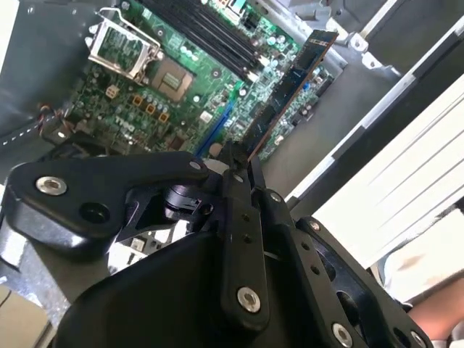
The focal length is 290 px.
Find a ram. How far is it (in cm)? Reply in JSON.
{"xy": [291, 90], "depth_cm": 14.3}
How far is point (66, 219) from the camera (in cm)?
6.3
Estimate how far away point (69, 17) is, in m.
0.25
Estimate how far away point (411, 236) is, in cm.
72.9
